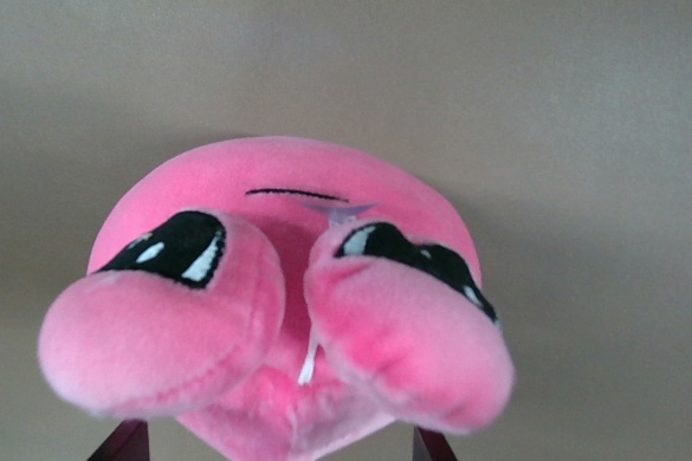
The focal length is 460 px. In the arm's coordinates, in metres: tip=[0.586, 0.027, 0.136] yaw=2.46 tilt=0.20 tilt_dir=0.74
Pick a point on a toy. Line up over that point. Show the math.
Toy: at (278, 297)
Spot straight below the gripper: (286, 433)
Offset right in the image ~ 0.003 m
Offset up in the image ~ 0.066 m
Image right, in the arm's axes = (cos(yaw), sin(yaw)) = (cos(2.46), sin(2.46)) = (-0.777, 0.630)
Image up, in the arm's axes = (-sin(yaw), cos(yaw)) = (-0.630, -0.777)
Move = offset right * image right + offset up * image up = 0.003 * (-0.777, 0.630) + 0.066 * (-0.630, -0.777) = (-0.044, -0.049) m
Goal = tip + move = (0.586, 0.027) + (-0.044, -0.049) = (0.542, -0.022) m
Distance to move = sqrt((-0.044)**2 + (-0.049)**2) = 0.066 m
Lined up before the move (within 0.02 m)? 0.066 >= 0.02, so no
